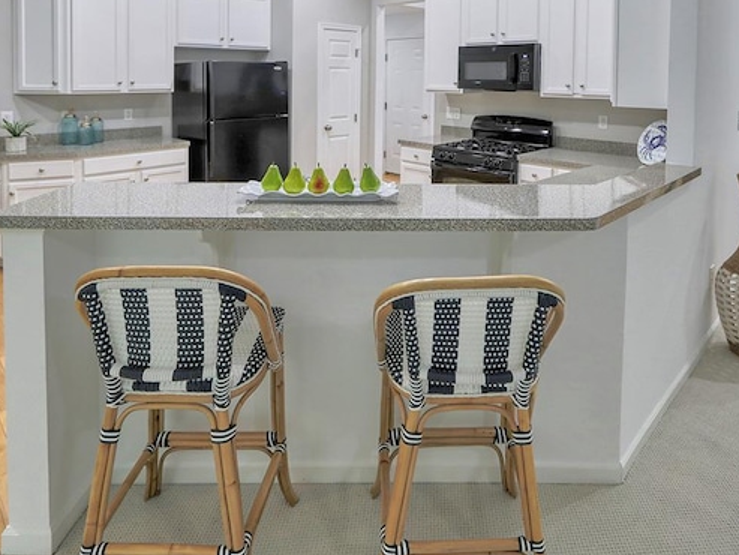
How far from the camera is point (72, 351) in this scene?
2.44 meters

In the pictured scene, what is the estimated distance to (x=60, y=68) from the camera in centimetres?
620

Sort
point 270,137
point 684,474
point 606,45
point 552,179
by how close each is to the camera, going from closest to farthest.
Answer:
point 684,474
point 552,179
point 606,45
point 270,137

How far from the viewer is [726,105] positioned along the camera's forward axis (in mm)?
3959

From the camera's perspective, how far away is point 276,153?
24.2 feet

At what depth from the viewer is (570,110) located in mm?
6273

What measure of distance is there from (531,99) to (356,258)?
174 inches

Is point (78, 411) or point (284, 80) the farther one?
point (284, 80)

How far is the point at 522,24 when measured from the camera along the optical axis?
6155mm

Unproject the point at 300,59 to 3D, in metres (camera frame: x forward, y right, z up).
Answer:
(7.56, -0.64, 2.02)

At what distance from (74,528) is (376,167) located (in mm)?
6388

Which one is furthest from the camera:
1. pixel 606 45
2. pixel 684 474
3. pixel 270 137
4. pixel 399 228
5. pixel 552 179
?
pixel 270 137

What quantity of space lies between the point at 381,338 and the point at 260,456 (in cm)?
91

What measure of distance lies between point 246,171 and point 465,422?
482cm

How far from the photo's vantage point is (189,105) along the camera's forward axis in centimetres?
700

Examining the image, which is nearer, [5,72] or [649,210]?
[649,210]

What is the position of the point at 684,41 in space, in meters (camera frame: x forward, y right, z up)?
(3.60, 1.41, 1.06)

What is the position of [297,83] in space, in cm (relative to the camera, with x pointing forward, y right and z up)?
(755, -66, 179)

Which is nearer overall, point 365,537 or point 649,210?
point 365,537

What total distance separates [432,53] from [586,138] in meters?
1.58

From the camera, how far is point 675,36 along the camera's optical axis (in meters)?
3.60

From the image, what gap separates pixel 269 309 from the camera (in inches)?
78.3

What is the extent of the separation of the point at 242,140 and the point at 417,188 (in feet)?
14.5
